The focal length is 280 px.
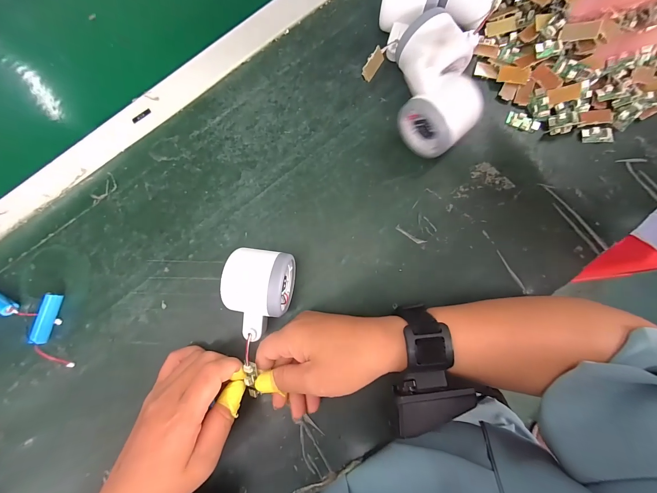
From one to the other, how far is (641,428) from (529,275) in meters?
0.135

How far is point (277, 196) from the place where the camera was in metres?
0.306

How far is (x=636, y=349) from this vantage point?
200 mm

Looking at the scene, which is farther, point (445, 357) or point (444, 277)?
point (444, 277)

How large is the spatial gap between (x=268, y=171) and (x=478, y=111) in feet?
0.711

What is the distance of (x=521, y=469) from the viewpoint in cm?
20.7

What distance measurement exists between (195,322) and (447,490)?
0.266m

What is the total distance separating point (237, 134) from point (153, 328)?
0.229 m

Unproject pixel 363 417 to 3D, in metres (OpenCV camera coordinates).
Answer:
(0.033, 0.163, 0.267)

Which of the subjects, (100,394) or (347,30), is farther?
(347,30)

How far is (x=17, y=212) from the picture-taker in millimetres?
316

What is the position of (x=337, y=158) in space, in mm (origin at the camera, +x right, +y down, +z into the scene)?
(10, -97, 309)

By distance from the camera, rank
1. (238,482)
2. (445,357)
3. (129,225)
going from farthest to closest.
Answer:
1. (129,225)
2. (238,482)
3. (445,357)

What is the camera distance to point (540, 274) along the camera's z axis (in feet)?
0.908

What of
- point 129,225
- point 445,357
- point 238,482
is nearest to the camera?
point 445,357

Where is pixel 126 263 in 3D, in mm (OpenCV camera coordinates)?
(-218, 18, 301)

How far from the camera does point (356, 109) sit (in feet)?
1.029

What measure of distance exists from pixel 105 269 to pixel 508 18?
20.35 inches

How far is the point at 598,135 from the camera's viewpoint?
291 mm

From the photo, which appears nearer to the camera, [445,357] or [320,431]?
[445,357]

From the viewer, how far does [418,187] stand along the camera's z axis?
0.978 ft

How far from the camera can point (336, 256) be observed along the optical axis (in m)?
0.293

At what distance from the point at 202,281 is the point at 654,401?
359mm
